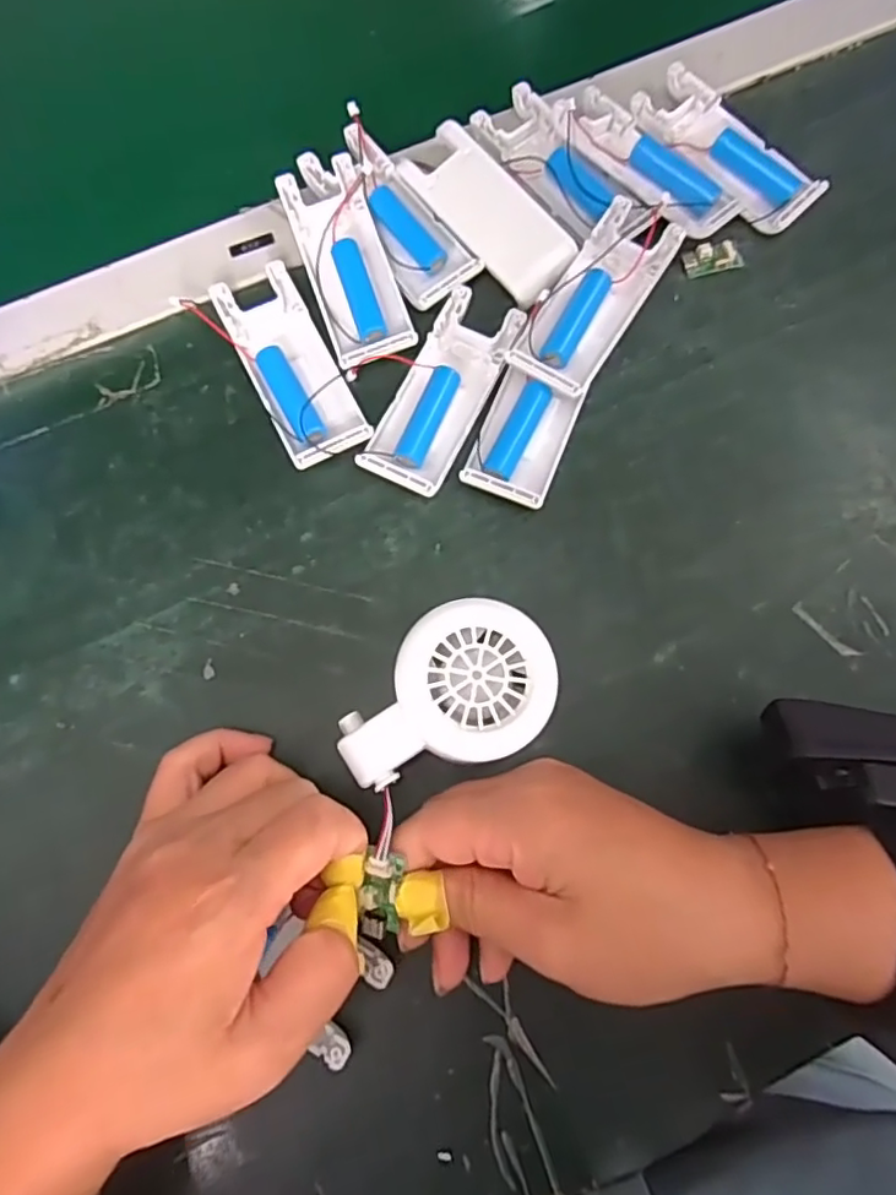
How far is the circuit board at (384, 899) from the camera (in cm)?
24.9
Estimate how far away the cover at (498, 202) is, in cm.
34.4
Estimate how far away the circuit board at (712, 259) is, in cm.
35.6
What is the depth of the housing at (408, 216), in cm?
34.9
